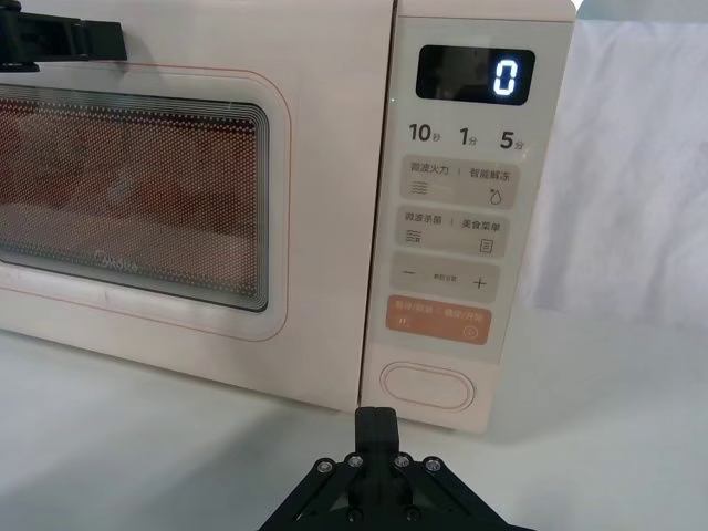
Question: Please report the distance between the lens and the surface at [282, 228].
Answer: 255 mm

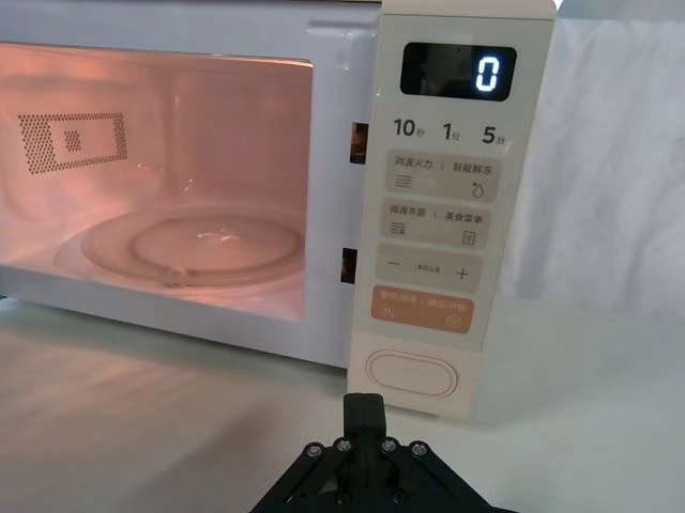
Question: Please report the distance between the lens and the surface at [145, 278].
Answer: 347 mm

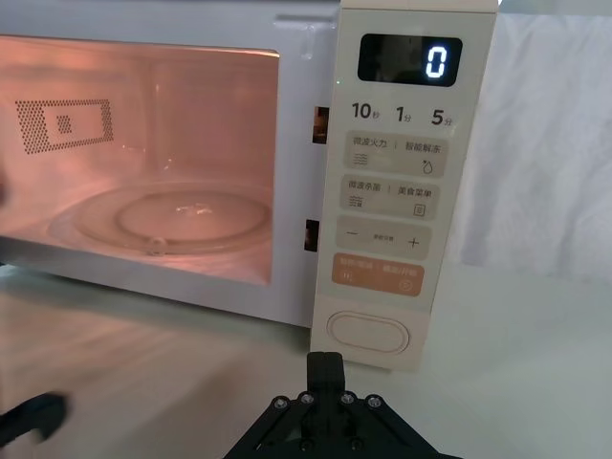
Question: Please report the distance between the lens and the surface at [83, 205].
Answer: 441 mm

